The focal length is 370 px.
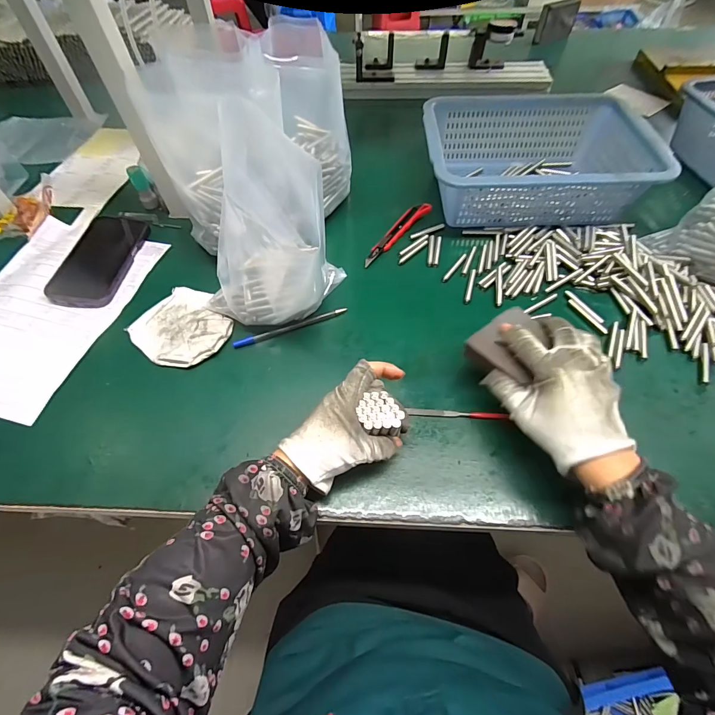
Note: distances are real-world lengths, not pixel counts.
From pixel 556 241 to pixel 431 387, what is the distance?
0.30 metres

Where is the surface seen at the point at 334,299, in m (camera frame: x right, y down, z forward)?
(-0.030, -0.075, 0.478)

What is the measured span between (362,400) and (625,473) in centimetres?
20.8

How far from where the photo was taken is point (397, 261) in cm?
51.7

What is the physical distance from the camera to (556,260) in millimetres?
502

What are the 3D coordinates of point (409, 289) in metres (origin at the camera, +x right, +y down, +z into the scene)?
(0.069, -0.089, 0.488)

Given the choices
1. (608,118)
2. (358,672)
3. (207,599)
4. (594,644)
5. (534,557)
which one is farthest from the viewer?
(534,557)

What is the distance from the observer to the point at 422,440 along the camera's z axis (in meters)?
0.37

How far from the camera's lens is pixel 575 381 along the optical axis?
0.30 meters

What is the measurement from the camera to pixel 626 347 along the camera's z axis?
1.406 ft

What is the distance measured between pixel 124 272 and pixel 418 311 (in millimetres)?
411

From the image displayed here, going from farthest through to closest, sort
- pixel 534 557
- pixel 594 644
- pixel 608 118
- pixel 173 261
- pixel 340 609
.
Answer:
pixel 534 557, pixel 594 644, pixel 608 118, pixel 173 261, pixel 340 609

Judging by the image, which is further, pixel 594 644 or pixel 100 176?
pixel 594 644

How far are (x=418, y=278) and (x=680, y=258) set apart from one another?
1.096 ft

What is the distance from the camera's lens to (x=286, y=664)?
0.36 m

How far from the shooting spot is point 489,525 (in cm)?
32.4

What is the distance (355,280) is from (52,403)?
1.243 feet

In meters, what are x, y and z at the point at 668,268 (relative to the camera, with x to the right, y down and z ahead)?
(0.387, -0.111, 0.466)

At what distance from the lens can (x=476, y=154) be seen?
646 millimetres

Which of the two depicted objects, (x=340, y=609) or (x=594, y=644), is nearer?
(x=340, y=609)

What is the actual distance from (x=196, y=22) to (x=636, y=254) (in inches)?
31.84

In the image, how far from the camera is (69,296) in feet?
1.56

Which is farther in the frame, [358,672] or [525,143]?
[525,143]
